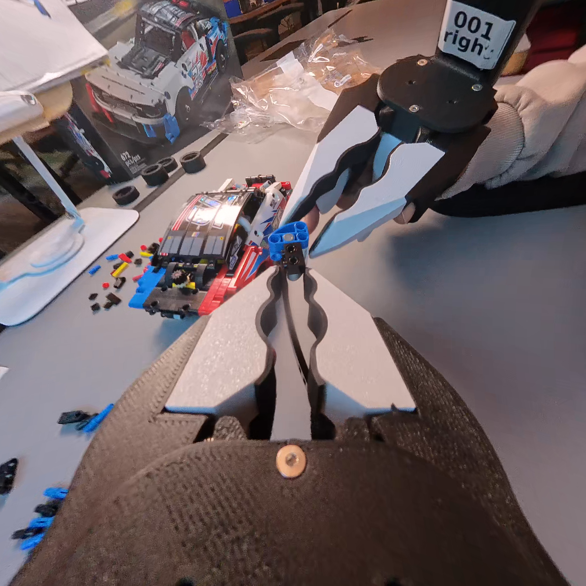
Input: What is the distance between the camera and pixel column 289, row 273? Answer in a sentence.
Output: Pixel column 289, row 273 sits about 13.5 centimeters away.
Input: Tell me the distance between the camera and pixel column 465, row 289. Tell me briefly.
Output: About 21.6 centimeters.
Input: Let me know how far beyond pixel column 75, row 35 pixel column 298, row 84 sits along the viewing direction. Tell me briefly.
Output: Just about 18.1 centimeters.
